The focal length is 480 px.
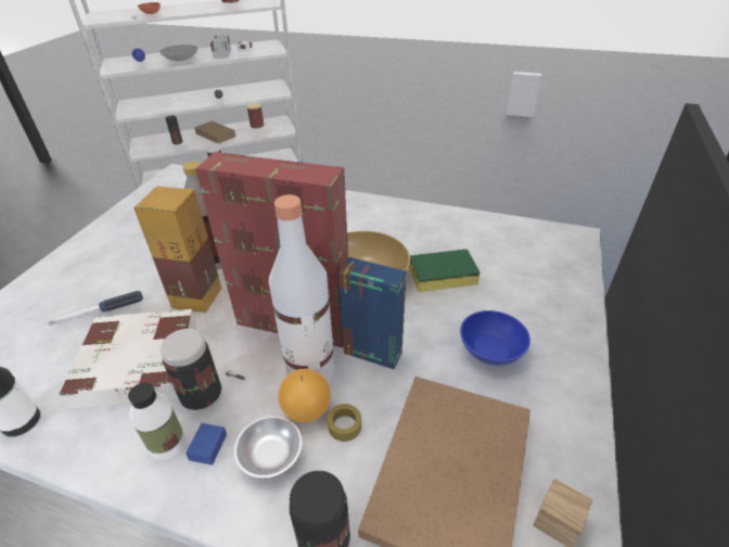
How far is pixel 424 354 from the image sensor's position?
2.510ft

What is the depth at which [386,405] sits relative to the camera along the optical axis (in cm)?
69.3

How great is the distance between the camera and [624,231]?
2097mm

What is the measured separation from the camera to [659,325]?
75.6 cm

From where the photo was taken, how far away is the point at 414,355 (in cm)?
76.3

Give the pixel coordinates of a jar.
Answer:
(319, 510)

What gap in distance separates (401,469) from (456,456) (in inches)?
2.82

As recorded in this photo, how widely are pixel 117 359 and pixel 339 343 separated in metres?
0.337

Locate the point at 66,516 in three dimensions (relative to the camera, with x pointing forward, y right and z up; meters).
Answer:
(1.194, -0.752, -0.612)

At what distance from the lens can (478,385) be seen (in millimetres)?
717

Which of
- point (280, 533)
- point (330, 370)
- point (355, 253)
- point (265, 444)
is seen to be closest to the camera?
point (280, 533)

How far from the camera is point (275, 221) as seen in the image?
649 mm

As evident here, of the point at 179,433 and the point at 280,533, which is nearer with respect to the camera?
the point at 280,533

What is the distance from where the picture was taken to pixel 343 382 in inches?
28.53

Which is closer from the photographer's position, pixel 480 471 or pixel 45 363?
pixel 480 471

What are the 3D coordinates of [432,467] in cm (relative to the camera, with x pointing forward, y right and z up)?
(59.7, 8.4, -24.1)

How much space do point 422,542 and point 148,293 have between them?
0.643 m

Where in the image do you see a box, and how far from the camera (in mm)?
(372, 310), 679 mm

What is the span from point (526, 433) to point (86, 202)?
2.432 m
